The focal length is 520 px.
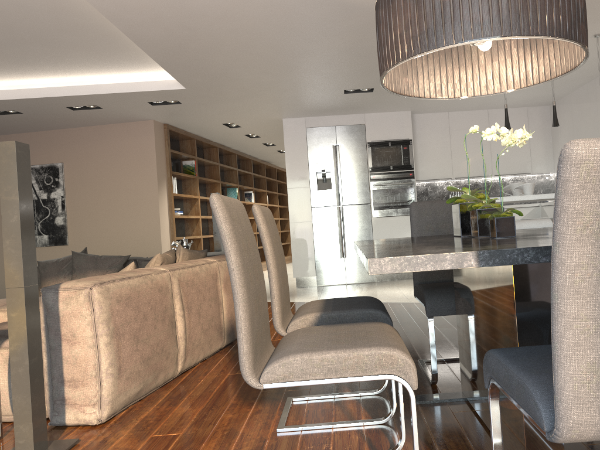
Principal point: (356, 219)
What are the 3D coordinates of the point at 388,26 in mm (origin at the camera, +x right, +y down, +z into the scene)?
(117, -716, 1904)

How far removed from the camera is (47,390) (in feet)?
7.95

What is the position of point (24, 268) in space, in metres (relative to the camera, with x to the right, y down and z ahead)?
(-1.32, 0.19, 2.04)

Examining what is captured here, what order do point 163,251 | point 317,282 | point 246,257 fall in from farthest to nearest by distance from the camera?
point 317,282 > point 163,251 > point 246,257

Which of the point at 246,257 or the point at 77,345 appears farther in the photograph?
the point at 77,345

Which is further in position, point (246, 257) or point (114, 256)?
point (114, 256)

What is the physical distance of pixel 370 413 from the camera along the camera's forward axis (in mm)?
2299

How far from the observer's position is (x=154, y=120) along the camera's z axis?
7.15 metres

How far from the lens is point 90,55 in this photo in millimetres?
5046

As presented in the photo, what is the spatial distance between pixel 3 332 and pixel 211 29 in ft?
8.77

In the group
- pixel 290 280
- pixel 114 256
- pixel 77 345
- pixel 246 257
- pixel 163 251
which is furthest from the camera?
pixel 290 280

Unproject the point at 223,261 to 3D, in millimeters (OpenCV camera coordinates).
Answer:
(-998, 313, 3861)

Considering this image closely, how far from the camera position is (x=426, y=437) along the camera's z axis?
201 cm

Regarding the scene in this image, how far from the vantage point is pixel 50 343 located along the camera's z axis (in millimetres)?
2413

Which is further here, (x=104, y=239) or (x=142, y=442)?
(x=104, y=239)

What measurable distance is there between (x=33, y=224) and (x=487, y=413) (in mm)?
1989

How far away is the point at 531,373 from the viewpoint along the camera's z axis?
3.73ft

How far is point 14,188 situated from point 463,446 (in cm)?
200

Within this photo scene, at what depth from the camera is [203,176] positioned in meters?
9.19

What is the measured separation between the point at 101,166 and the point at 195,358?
4.97m

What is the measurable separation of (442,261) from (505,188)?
3.73 metres

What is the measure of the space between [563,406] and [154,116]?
6.94m

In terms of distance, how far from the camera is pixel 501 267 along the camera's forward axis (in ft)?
5.59
